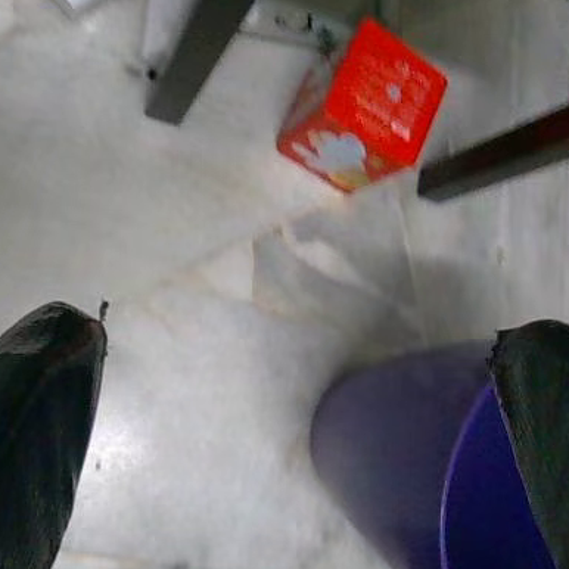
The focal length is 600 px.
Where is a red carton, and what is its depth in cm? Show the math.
Position in the image: (363, 103)
Endpoints: (321, 179), (409, 47)
Span in the image = √((409 - 321)² + (179 - 47)²) = 159 px
True span ≈ 15.5 cm
Depth = focal length · true span / span in the image = 600 · 15.5 / 159 = 58.5 cm
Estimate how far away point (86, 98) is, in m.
0.596
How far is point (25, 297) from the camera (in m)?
0.580
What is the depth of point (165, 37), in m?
0.562
